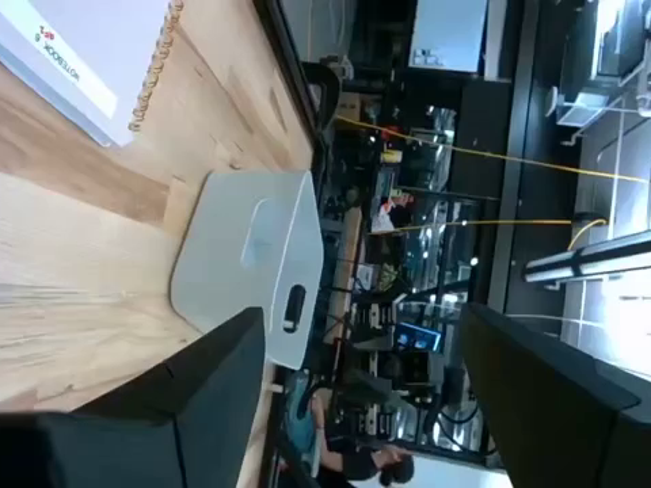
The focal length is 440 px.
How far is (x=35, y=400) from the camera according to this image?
0.205 metres

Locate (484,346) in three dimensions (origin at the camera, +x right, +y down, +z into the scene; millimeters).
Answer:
(33, 21, 92)

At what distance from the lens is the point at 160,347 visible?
0.322m

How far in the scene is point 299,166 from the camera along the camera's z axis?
0.685m

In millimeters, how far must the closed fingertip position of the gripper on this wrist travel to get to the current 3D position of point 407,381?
505

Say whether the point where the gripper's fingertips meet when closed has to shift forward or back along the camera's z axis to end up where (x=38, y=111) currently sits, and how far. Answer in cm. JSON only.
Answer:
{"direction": "forward", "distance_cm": 7.3}

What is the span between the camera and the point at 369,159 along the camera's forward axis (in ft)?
14.711

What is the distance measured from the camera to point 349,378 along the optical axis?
579 mm

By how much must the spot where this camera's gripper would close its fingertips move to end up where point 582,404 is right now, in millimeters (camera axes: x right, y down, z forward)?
(28, 3, -46)

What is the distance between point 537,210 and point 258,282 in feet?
16.417

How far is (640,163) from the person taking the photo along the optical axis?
12.234 feet

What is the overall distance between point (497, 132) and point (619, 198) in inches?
54.59

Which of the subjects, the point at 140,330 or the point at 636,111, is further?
the point at 636,111

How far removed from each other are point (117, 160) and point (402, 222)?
15.131 feet

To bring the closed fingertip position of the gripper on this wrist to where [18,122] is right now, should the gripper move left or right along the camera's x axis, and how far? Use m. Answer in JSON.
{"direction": "left", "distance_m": 0.132}

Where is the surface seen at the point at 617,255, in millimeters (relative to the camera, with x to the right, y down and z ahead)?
(1816, 72, 2729)

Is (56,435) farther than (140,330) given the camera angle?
No

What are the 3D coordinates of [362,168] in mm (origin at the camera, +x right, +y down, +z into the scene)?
(380, -771, 4525)

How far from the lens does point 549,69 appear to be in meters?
4.772

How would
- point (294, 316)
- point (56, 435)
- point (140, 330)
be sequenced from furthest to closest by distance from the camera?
point (294, 316) > point (140, 330) > point (56, 435)

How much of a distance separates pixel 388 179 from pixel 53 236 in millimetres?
4227

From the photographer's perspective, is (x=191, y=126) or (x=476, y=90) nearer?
(x=191, y=126)

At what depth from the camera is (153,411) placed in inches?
2.27

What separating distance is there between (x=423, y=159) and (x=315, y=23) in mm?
1732

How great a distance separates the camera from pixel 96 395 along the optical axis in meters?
0.253

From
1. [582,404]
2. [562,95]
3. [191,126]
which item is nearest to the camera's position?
[582,404]

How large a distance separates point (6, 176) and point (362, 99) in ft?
16.176
